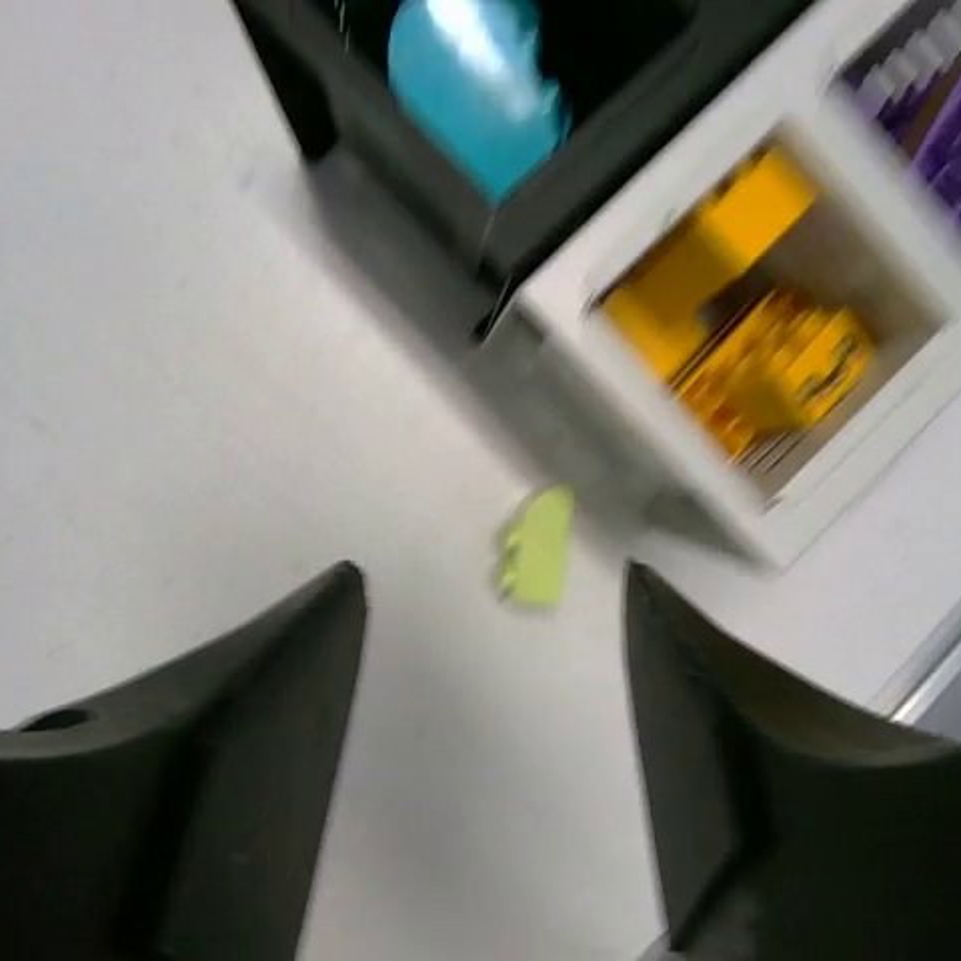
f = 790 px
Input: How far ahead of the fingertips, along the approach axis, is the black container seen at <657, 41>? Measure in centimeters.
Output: 16.3 centimeters.
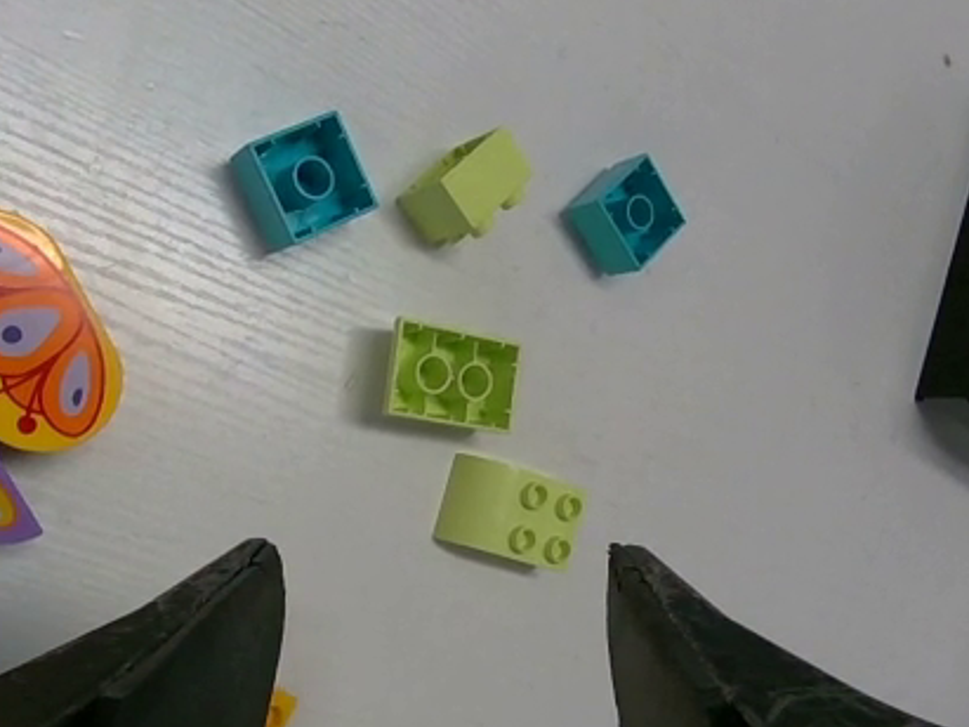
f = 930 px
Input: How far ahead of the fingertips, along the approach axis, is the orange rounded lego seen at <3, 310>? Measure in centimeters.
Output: 9.2 centimeters.
